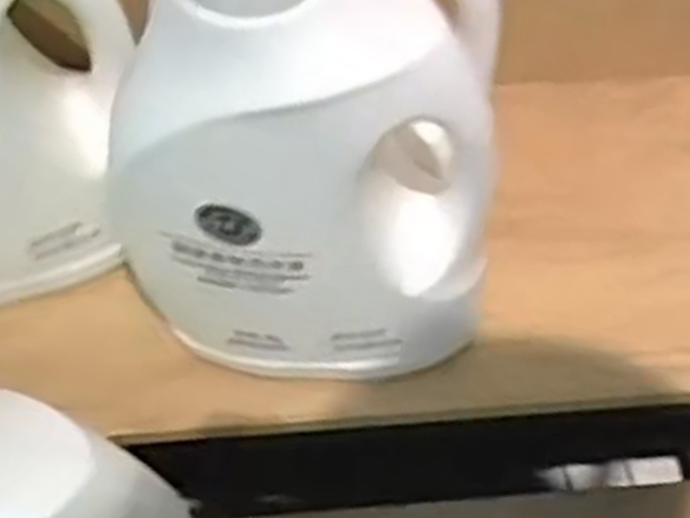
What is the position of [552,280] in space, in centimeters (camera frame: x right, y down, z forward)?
(13.2, 1.4, 70.4)

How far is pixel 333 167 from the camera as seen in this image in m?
0.512

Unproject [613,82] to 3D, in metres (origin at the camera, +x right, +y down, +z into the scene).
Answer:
(0.193, -0.128, 0.795)

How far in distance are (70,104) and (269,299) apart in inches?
6.33

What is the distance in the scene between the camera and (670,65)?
0.785 metres

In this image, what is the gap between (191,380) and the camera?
2.238ft

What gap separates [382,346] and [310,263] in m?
0.090

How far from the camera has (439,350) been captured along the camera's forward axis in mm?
650

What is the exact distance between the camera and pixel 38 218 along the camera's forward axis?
65.8cm

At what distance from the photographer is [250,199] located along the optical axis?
0.533 metres

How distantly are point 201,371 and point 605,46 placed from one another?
1.167 ft

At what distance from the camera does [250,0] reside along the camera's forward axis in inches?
18.11

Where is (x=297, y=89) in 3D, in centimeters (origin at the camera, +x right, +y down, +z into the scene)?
(-1.8, -6.9, 47.0)

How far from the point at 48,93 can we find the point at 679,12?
408 mm

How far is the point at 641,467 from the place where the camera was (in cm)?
107.4

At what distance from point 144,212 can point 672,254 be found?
340 millimetres

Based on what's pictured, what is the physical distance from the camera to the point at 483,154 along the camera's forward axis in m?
0.546

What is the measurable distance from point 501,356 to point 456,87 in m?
0.216
